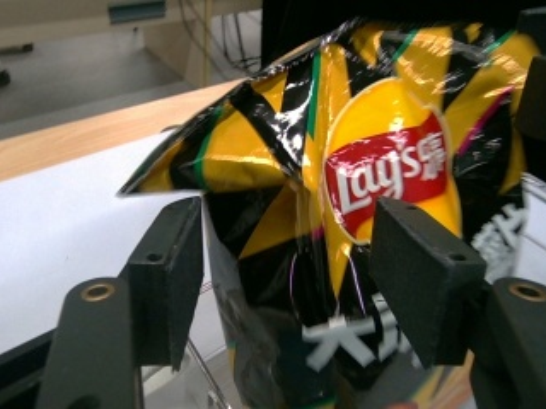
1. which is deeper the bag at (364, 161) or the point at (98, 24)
the point at (98, 24)
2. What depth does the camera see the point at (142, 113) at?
roughly 16.9 inches
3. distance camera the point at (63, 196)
roughly 11.7 inches
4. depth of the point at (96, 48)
roughly 72.2 inches
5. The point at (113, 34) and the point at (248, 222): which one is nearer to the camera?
the point at (248, 222)
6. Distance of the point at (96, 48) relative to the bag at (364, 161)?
roughly 82.6 inches
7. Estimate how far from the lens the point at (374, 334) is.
roughly 4.7 inches
